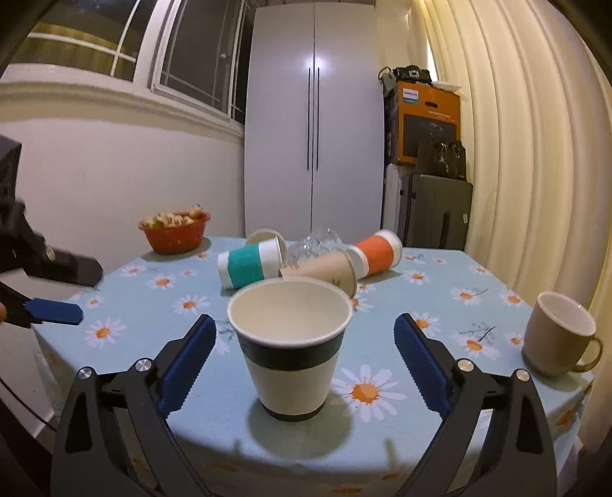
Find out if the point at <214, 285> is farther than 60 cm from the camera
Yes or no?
No
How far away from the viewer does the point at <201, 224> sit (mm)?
490 mm
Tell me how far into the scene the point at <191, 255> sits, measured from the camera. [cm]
48.0 cm
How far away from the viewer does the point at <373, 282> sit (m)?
0.371 m
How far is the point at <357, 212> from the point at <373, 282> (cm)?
132.1 cm
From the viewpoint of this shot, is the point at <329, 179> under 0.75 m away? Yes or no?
No
